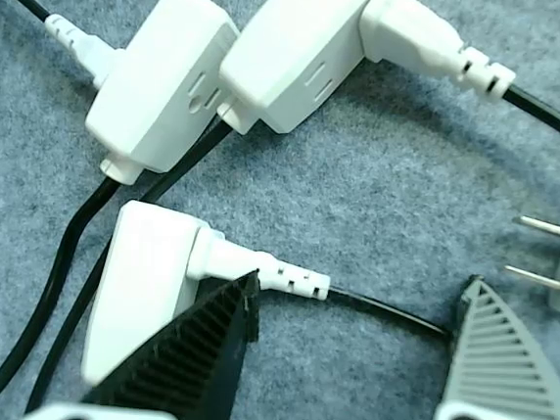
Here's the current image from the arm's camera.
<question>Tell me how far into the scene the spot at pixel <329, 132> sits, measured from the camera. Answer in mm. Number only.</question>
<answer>155</answer>
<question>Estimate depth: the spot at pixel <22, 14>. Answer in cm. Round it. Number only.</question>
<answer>18</answer>
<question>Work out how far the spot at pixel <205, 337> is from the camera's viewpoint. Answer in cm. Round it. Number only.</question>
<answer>10</answer>
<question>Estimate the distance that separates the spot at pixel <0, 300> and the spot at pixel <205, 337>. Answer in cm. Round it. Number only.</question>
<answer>13</answer>
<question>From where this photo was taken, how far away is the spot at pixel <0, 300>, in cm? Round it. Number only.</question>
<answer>18</answer>
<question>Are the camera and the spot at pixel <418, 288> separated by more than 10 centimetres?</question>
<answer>yes</answer>
